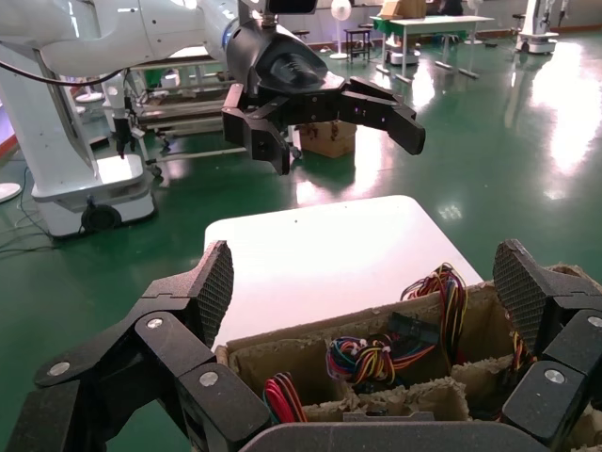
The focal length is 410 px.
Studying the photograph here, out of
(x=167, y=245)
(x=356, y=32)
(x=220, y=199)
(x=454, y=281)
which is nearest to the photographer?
(x=454, y=281)

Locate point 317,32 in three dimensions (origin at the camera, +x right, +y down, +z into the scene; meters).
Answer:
(0.237, -2.665, 5.666)

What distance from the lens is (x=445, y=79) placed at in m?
4.510

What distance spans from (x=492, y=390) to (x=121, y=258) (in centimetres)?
213.1

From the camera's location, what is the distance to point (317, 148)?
303.1 centimetres

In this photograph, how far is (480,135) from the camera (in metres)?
3.152

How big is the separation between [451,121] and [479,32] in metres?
3.462

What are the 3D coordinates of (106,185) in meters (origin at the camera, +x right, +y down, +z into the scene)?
(-1.025, -0.212, 2.266)

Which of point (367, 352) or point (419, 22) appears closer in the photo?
point (367, 352)

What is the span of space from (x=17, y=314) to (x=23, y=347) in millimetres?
239

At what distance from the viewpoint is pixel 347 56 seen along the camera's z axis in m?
5.609

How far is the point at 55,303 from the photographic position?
194.3cm

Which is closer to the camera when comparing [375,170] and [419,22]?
[375,170]

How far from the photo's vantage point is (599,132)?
9.945 feet

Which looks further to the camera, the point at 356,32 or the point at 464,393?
the point at 356,32

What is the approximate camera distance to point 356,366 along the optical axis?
1.138 feet

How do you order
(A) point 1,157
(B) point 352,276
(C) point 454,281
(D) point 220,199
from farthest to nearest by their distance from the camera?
(A) point 1,157 → (D) point 220,199 → (B) point 352,276 → (C) point 454,281

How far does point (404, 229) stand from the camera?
96.2 centimetres

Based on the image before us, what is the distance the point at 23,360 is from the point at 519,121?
12.036 ft

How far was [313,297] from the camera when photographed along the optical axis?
797 millimetres

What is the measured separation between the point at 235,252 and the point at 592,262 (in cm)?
175.5

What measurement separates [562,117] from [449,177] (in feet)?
5.327

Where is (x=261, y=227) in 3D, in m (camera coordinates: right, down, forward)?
(-0.094, 0.004, 1.026)
